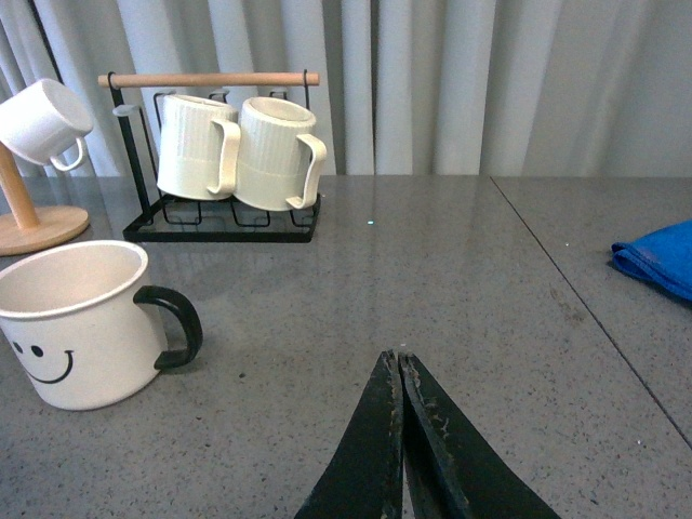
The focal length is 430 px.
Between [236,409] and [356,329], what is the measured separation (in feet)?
0.39

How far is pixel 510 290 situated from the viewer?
410 millimetres

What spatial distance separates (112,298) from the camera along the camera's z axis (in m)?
0.26

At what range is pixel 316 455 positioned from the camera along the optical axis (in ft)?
0.85

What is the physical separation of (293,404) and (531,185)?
21.19 inches

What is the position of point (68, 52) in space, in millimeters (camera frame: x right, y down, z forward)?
(-417, -319, 640)

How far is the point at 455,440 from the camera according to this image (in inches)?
2.70

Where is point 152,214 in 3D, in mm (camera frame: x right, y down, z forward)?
(-263, -68, 583)

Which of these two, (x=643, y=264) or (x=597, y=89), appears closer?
(x=643, y=264)

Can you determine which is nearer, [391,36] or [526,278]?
[526,278]

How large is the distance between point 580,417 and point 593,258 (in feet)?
0.78

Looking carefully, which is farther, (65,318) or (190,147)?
(190,147)

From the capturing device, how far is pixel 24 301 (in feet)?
0.95

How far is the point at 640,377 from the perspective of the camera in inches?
12.17

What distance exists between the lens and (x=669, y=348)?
1.097 ft

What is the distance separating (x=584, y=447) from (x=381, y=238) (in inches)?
12.20

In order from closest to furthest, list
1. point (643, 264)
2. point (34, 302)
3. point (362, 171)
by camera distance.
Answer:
point (34, 302)
point (643, 264)
point (362, 171)

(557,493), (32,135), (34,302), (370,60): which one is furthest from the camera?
(370,60)

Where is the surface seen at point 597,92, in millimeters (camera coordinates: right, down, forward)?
(397, -273, 675)

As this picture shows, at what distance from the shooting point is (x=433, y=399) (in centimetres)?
7.9

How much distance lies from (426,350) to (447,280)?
111 mm

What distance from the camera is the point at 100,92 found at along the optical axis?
68.2 cm

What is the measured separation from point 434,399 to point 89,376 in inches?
10.45
